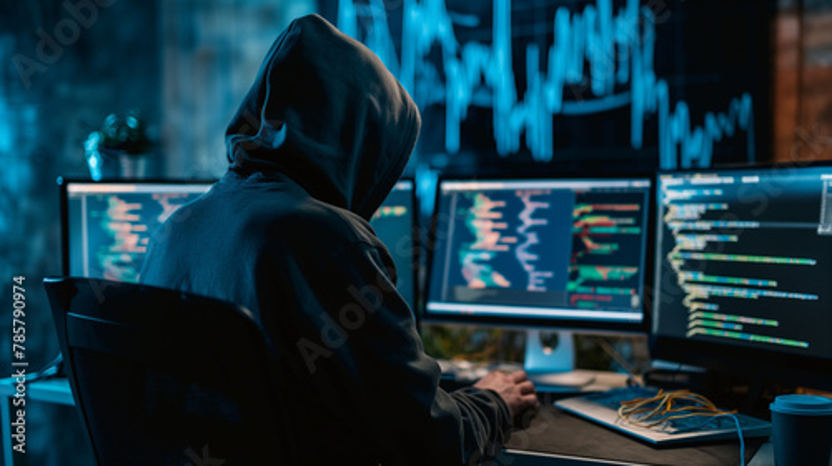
Does the hood stretch wider than 10 cm?
yes
Which is closer to where the photo was taken from, the monitor stand at column 553, row 361 or the hood?
the hood
Which sits closer to the camera, the tangled cable or the computer monitor at column 148, row 205, in this frame?
the tangled cable
What is the longest dimension of the computer monitor at column 148, row 205? Round it.
~76 cm
